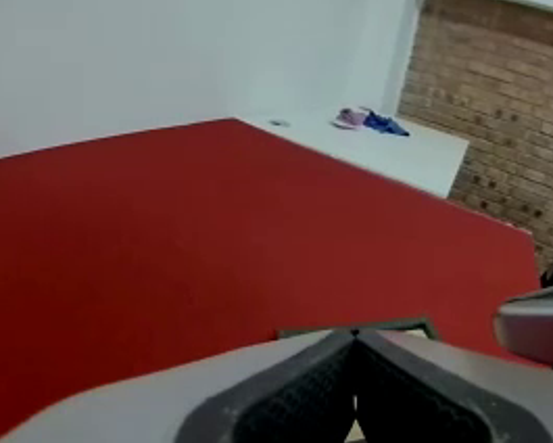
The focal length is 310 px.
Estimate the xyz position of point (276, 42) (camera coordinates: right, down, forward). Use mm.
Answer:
(-18, -529, 859)

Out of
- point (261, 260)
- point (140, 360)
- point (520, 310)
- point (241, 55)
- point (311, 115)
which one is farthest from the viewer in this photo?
point (311, 115)

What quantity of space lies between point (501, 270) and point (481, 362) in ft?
1.376

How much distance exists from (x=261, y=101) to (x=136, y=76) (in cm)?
41.2

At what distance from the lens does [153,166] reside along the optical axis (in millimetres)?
536

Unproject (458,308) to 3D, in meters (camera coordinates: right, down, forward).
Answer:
(0.203, 0.106, 0.321)

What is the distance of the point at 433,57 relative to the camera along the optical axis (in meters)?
1.316

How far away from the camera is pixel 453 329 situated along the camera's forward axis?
0.965ft

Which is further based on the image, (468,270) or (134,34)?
(134,34)

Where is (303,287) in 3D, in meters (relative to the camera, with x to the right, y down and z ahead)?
(0.027, 0.070, 0.336)

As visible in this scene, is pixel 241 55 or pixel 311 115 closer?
pixel 241 55

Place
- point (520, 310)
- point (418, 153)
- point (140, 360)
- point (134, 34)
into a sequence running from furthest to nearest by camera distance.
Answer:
point (418, 153) > point (134, 34) > point (140, 360) > point (520, 310)

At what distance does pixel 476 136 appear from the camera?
1.322 m

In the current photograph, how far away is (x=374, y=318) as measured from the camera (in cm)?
30.5

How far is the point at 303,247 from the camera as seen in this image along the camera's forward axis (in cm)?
39.7

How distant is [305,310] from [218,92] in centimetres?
66.0

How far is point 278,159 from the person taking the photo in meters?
0.645

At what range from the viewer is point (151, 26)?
571 mm

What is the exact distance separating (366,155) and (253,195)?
1.290 feet

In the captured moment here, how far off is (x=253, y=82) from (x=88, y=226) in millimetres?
656

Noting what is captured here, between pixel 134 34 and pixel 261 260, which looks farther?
pixel 134 34

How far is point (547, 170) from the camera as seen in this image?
1.158m

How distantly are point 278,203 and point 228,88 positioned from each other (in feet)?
1.560
